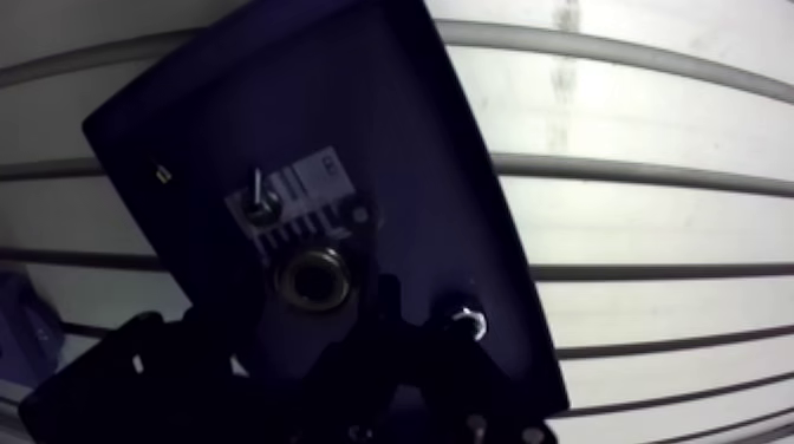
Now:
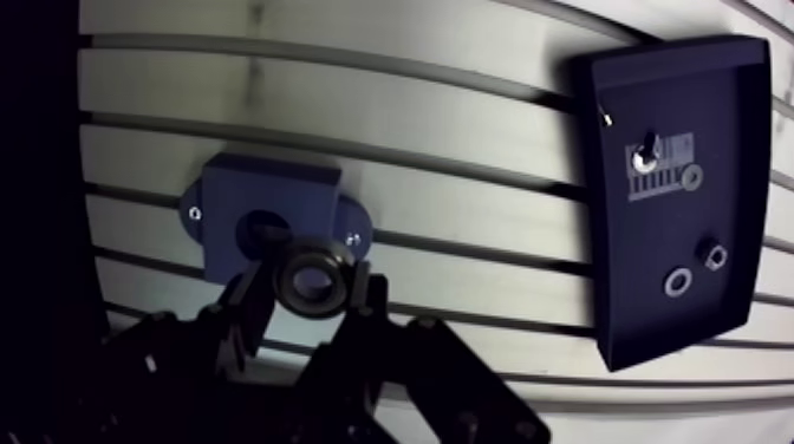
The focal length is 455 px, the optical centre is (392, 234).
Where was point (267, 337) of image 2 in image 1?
hidden
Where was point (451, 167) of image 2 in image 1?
[88, 257]
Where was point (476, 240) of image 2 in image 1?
hidden
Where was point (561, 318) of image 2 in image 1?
hidden
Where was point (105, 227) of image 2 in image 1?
out of view
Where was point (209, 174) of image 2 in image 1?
out of view
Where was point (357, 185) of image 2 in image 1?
[32, 286]
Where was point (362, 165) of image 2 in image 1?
[27, 268]
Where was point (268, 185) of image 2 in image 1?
out of view
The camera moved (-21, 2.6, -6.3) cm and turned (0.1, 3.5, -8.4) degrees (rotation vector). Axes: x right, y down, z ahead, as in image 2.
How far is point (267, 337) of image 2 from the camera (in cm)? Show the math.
Same point in image 1: hidden, so can't triangulate
Depth ~ 30.7 cm
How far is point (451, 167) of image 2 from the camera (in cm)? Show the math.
Same point in image 1: (88, 257)
Lens distortion: too large to triangulate
Depth ~ 25.6 cm
